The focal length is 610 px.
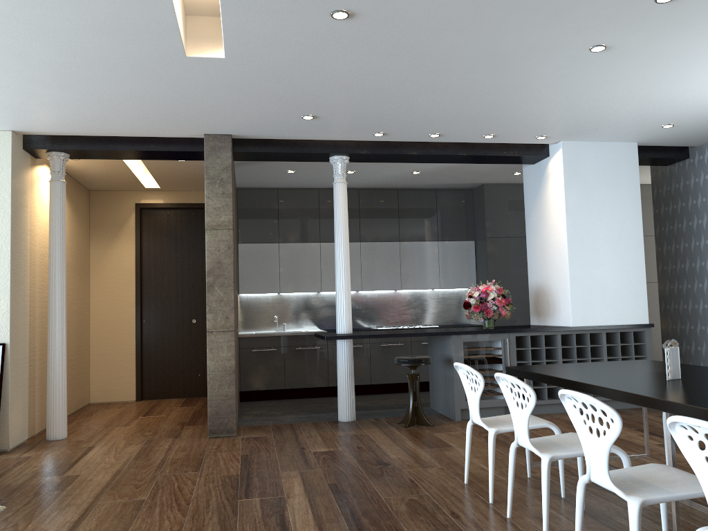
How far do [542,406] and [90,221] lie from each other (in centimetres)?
648

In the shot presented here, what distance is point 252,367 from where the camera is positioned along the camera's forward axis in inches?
325

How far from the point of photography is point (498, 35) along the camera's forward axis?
410 cm

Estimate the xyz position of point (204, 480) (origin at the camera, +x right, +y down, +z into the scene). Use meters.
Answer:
(-1.08, 1.55, 4.44)

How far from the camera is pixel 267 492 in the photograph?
4.09 m

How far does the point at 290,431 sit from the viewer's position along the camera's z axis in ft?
20.2

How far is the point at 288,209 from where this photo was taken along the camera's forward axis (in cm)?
893

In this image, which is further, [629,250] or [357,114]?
[629,250]

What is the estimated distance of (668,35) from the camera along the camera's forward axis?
4179mm

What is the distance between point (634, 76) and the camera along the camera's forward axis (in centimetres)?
492

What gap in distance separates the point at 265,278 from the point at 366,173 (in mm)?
2121

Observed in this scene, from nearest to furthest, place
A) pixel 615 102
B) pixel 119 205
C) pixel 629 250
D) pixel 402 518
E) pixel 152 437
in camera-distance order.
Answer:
1. pixel 402 518
2. pixel 615 102
3. pixel 152 437
4. pixel 629 250
5. pixel 119 205

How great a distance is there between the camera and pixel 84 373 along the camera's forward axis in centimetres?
824

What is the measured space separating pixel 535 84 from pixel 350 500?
353 cm

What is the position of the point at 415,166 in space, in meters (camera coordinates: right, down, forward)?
(0.79, -1.27, 7.88)

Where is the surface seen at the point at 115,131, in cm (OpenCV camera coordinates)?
(-232, -130, 598)

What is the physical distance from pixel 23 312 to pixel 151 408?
8.00 feet

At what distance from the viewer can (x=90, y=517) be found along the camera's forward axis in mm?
3691

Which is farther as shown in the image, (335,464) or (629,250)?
(629,250)

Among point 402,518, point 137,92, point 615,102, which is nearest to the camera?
point 402,518

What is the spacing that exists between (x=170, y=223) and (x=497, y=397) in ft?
17.2

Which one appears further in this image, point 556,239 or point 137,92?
point 556,239

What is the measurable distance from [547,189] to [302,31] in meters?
4.16
